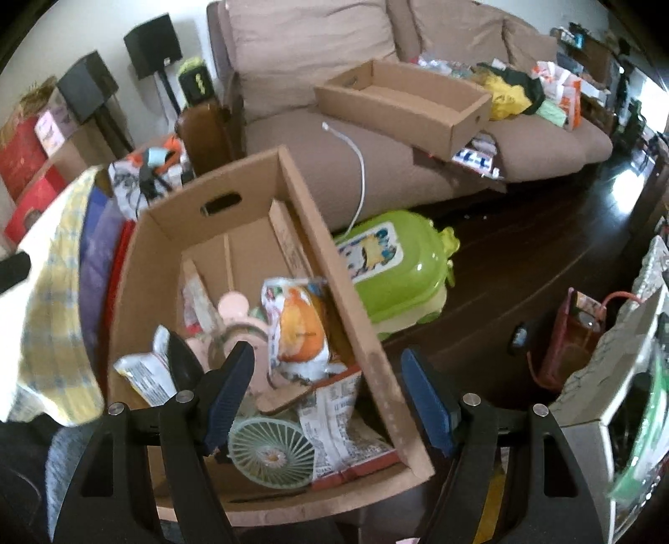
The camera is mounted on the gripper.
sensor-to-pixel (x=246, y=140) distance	54.6cm
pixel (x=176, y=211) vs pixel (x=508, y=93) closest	pixel (x=176, y=211)
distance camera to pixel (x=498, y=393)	54.3cm
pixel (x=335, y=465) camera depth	14.7cm
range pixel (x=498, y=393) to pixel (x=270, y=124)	95.6cm
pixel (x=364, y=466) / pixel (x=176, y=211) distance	39.6cm
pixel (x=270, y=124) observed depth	58.5cm
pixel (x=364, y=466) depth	14.3cm
